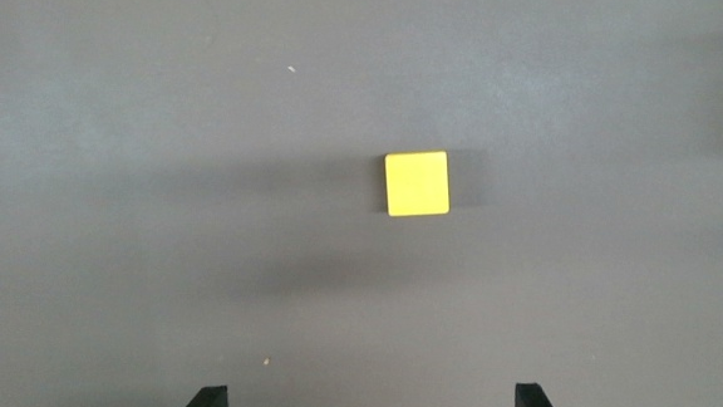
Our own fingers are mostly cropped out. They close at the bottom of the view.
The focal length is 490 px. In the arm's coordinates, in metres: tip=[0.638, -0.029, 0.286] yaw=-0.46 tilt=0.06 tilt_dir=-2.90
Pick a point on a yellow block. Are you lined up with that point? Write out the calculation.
Yellow block: pixel (417, 176)
Where the gripper would land: (403, 234)
Offset right in the picture ≈ 0.014 m
Offset up in the picture ≈ 0.056 m
Picture right, in the arm's axes = (cos(yaw), sin(yaw)) = (cos(-0.46), sin(-0.46)) = (0.896, -0.444)
Picture up, in the arm's axes = (-sin(yaw), cos(yaw)) = (0.444, 0.896)
Move = offset right × picture right + offset up × picture up = 0.014 × (0.896, -0.444) + 0.056 × (0.444, 0.896) = (0.037, 0.044) m
Goal = tip + move = (0.638, -0.029) + (0.037, 0.044) = (0.675, 0.015) m
Length of the move = √(0.037² + 0.044²) = 0.057 m
Lined up (within 0.02 m)? 0.057 ≥ 0.02, so no
